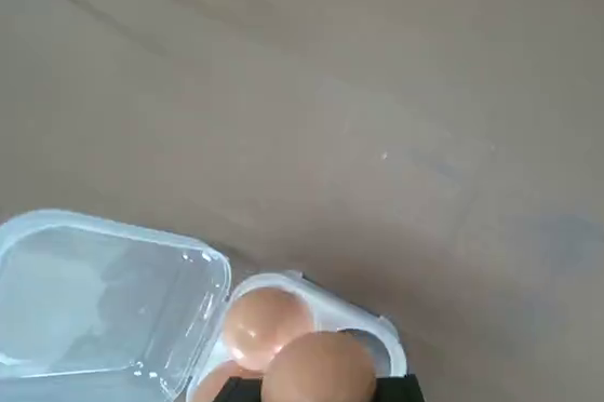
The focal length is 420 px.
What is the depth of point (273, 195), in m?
0.250
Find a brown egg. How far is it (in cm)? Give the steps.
Location: (318, 384)
Edge pixels: (262, 392), (373, 392)
Apparent size = 373 - 262 = 111 px
Real size ≈ 3.4 cm
Depth = focal length · real size / apparent size = 420 · 3.4 / 111 = 12.9 cm
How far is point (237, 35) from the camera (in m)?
0.242
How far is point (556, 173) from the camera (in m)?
0.233
